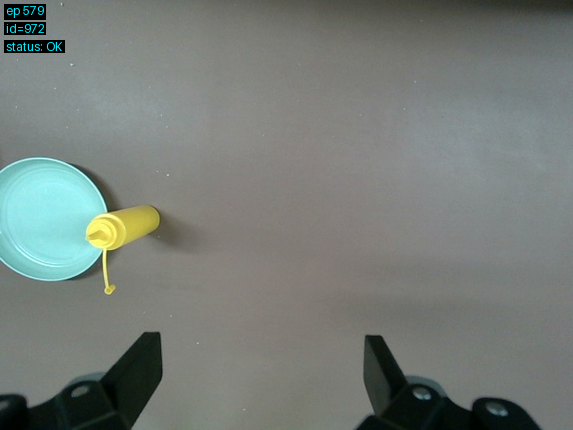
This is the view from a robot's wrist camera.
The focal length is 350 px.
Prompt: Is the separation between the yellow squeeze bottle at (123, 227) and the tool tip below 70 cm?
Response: yes

